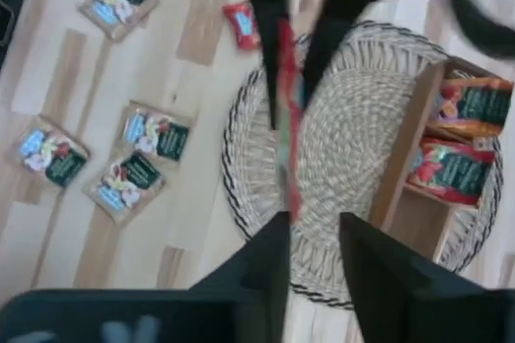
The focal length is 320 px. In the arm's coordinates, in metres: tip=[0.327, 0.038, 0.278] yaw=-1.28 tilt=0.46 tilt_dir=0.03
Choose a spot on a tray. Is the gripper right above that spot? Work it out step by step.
Tray: pixel (405, 153)
Spot straight below the gripper: (263, 201)
Offset right in the picture ≈ 0.164 m
Offset up in the picture ≈ 0.057 m
Picture right, in the arm's axes = (cos(yaw), sin(yaw)) = (cos(-1.28), sin(-1.28)) = (0.287, -0.958)
Picture up, in the arm's axes = (-sin(yaw), cos(yaw)) = (0.958, 0.287)
Move = offset right · picture right + offset up · picture up = 0.164 · (0.287, -0.958) + 0.057 · (0.958, 0.287) = (0.102, -0.141) m
Target = tip + move = (0.327, 0.038) + (0.102, -0.141) = (0.429, -0.103) m
Length of the move = √(0.102² + (-0.141)²) = 0.174 m
Lined up (within 0.02 m)? 0.174 ≥ 0.02, so no
